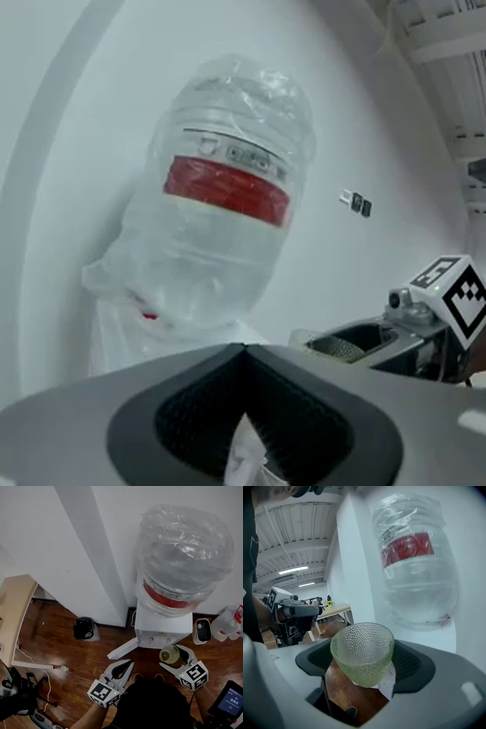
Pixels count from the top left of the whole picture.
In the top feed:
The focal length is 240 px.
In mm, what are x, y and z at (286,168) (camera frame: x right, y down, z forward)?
(66, -115, 349)

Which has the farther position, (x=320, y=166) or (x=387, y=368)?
(x=320, y=166)

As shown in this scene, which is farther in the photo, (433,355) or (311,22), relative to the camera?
(311,22)

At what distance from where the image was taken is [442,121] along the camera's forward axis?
1.879 m

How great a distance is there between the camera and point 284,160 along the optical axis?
0.343 m

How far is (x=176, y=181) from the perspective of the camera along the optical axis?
1.027ft

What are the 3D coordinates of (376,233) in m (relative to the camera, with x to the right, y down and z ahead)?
(0.787, -0.054, 1.269)

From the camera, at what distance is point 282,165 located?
344 mm

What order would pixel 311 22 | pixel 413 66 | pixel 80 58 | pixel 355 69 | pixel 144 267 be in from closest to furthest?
1. pixel 144 267
2. pixel 80 58
3. pixel 311 22
4. pixel 355 69
5. pixel 413 66

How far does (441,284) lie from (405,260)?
5.343ft

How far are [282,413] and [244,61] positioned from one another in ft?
1.418

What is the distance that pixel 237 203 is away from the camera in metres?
0.318

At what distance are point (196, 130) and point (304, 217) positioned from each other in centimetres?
73.0

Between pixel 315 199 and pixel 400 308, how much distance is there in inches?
31.33

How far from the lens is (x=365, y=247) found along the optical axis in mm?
1222

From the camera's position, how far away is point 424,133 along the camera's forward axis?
5.162ft

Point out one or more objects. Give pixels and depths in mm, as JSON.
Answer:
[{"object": "bottle", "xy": [221, 198], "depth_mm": 311}]

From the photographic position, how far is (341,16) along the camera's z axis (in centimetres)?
96.6
